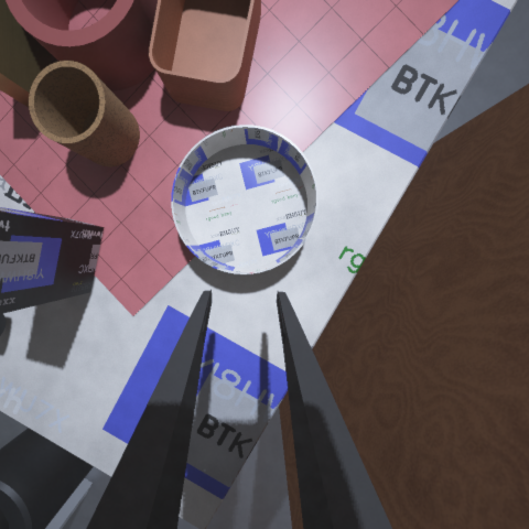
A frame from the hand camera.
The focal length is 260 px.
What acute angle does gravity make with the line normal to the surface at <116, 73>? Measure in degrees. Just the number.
90

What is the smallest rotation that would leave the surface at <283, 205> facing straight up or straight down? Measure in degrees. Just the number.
0

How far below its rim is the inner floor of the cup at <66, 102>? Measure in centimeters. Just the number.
4.7

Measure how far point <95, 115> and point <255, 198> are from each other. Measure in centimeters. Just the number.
15.3

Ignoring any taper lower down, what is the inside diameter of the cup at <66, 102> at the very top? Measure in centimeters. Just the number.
4.6

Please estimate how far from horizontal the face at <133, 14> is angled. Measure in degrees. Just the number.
89

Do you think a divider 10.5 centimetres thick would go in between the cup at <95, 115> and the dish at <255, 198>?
No.

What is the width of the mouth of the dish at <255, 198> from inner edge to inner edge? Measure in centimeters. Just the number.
10.3

